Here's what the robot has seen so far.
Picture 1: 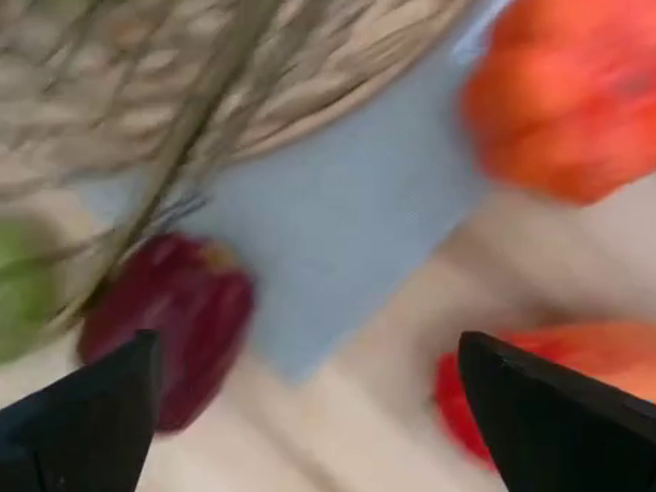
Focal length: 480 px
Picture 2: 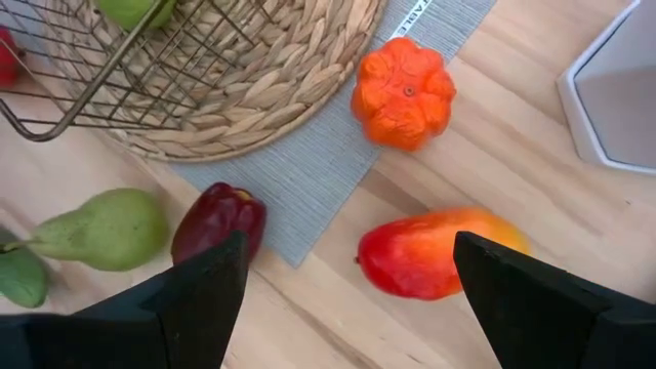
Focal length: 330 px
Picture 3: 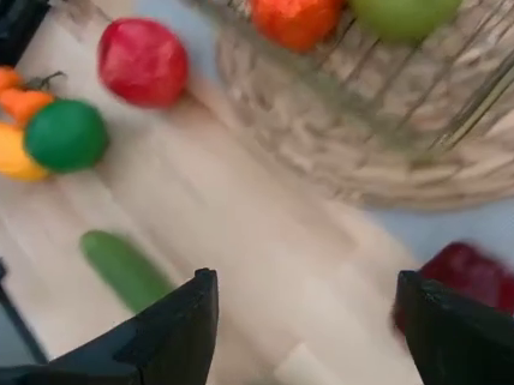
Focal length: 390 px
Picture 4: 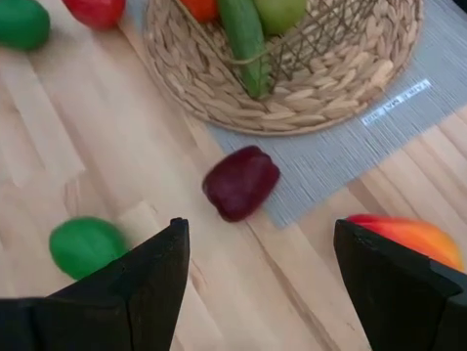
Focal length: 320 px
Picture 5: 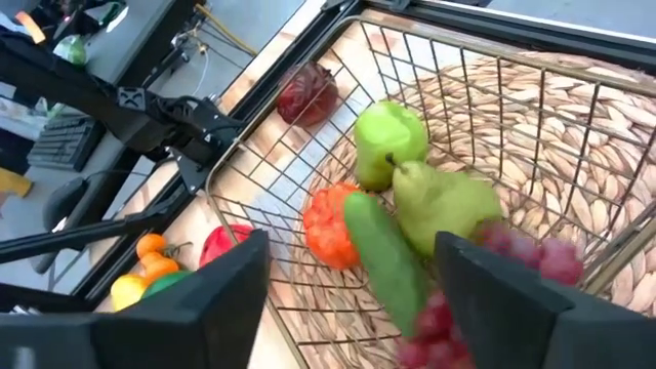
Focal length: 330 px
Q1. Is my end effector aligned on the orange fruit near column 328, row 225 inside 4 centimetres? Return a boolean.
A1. False

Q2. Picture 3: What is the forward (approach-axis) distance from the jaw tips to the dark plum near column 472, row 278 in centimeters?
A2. 10.9 centimetres.

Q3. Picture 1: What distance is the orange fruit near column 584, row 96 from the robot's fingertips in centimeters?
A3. 11.8 centimetres.

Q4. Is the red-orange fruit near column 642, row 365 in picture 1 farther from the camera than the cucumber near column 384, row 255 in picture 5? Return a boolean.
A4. False

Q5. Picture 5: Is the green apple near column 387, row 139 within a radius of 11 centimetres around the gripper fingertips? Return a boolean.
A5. False

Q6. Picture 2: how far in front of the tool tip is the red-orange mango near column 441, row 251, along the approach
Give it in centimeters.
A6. 10.0 centimetres.

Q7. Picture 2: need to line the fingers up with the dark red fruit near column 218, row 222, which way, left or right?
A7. Left.

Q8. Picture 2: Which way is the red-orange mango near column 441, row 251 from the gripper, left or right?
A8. Right.

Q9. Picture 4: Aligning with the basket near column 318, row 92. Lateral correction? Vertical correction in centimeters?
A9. 9.1 centimetres to the right / 1.8 centimetres up.

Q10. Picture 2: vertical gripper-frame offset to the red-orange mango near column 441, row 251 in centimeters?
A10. 6.4 centimetres down.

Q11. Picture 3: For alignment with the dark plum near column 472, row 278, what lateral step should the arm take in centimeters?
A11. 10.7 centimetres to the right.

